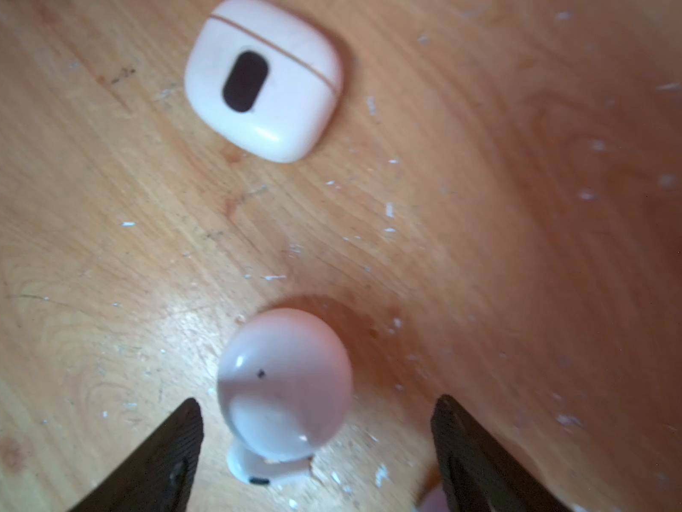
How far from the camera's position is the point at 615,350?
0.119 meters

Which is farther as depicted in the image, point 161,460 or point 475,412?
point 475,412

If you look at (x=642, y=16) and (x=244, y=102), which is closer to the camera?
(x=244, y=102)

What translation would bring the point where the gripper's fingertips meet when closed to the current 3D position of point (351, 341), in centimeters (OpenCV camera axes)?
(1.3, -1.5, 2.3)

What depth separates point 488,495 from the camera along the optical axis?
0.071 metres

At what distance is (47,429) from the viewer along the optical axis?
0.387ft

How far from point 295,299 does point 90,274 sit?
9.0cm

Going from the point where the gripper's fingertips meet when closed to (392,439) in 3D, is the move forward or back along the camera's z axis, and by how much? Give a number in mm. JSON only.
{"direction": "forward", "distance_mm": 24}

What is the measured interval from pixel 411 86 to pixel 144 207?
0.120 meters

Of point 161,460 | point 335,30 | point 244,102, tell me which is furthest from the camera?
point 335,30

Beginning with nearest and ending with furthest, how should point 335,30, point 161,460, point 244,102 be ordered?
point 161,460
point 244,102
point 335,30

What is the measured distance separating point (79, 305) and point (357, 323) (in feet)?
0.395

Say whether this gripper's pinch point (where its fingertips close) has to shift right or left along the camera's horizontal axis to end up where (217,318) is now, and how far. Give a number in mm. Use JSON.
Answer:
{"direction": "left", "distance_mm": 43}

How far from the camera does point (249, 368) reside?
0.098m

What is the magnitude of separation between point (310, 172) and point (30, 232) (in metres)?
0.126

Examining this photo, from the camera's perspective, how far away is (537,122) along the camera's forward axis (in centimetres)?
11.6

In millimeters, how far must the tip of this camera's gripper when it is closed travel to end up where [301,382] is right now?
9

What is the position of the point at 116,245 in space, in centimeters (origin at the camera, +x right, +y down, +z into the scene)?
(-9.7, -0.4, 11.6)

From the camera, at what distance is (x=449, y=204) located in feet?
0.383

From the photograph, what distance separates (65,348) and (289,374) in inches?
4.11

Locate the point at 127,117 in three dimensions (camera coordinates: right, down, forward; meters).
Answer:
(-0.092, -0.056, 0.115)

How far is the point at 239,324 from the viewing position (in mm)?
117

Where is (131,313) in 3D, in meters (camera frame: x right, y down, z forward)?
(-0.090, 0.023, 0.117)

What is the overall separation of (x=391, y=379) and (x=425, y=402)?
0.051 ft

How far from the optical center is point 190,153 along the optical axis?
0.378ft

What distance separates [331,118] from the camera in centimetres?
11.5
